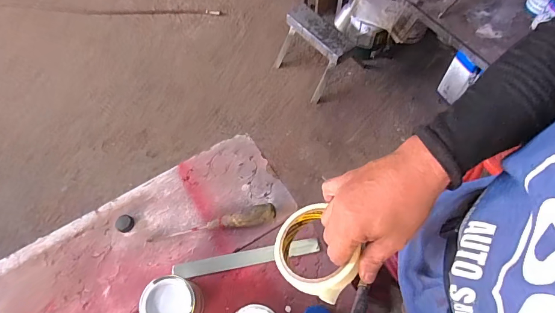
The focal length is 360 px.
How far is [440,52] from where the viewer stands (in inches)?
60.21

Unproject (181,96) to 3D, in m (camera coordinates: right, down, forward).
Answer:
(-0.432, -0.268, 1.609)

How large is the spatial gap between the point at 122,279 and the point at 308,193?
826 millimetres

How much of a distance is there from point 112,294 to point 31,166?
3.820 ft

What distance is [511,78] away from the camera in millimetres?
315

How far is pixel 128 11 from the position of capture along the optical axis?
1.876 metres

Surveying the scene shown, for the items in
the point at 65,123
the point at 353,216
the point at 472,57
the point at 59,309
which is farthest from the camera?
the point at 65,123

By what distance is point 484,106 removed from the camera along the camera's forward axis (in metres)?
0.318

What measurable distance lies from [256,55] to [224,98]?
274mm

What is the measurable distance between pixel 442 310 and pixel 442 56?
1418 millimetres

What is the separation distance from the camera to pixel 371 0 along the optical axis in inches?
57.89

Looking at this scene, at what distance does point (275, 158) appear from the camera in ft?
4.530

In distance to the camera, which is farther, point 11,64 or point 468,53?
point 11,64

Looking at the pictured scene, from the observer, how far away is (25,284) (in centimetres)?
58.2

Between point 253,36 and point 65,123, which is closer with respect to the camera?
point 65,123

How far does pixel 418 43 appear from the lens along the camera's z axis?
1.550 m

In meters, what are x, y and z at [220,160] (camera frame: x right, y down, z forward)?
(-0.109, 0.008, 0.681)

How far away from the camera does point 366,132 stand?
144.2 cm

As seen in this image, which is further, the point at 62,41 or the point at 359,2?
the point at 62,41

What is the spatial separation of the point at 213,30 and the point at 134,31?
41.5cm

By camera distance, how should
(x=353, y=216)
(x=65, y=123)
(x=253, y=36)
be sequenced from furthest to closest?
(x=253, y=36), (x=65, y=123), (x=353, y=216)

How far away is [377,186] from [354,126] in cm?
117.2

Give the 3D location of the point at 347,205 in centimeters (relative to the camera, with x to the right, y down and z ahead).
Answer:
(6.3, 4.5, 32.9)
